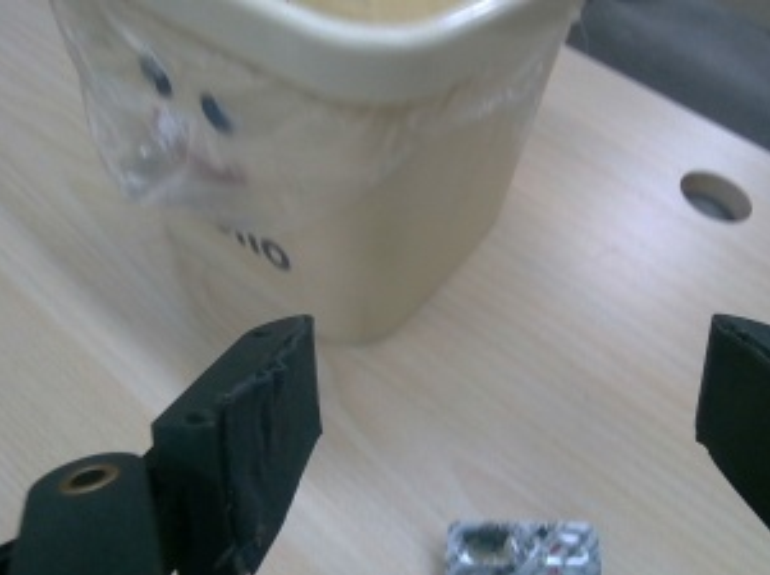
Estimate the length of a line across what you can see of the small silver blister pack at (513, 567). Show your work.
Physical size ≈ 5.5 cm
Opposite edges: (446, 567), (599, 567)
Size in pixels = 599 - 446 = 153 px
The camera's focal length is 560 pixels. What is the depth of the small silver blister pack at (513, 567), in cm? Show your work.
Depth = focal length * physical size / size in pixels = 560 * 5.5 / 153 = 20.1 cm
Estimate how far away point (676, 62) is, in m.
1.773
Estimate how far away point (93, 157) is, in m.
0.297
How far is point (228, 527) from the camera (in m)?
0.067
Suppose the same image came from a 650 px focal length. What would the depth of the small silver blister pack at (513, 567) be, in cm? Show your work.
Depth = focal length * physical size / size in pixels = 650 * 5.5 / 153 = 23.4 cm
